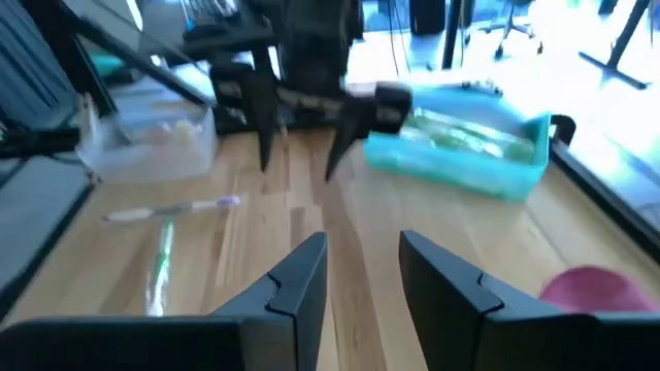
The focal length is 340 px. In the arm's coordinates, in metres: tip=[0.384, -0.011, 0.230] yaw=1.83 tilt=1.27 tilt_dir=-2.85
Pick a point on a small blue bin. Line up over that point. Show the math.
Small blue bin: at (502, 178)
Where the gripper would land: below the image
Error right in the image ≈ 0.187 m
Error up in the image ≈ 0.274 m
Image right, in the arm's axes = (cos(yaw), sin(yaw)) = (cos(1.83), sin(1.83)) = (-0.256, 0.967)
Image up, in the arm's axes = (-sin(yaw), cos(yaw)) = (-0.967, -0.256)
Move = error right · image right + error up · image up = 0.187 · (-0.256, 0.967) + 0.274 · (-0.967, -0.256) = (-0.313, 0.111) m
New position = tip + move = (0.384, -0.011) + (-0.313, 0.111) = (0.071, 0.100) m
Length of the move = √((-0.313)² + 0.111²) = 0.332 m
Already lined up (within 0.02 m)? 0.332 ≥ 0.02, so no
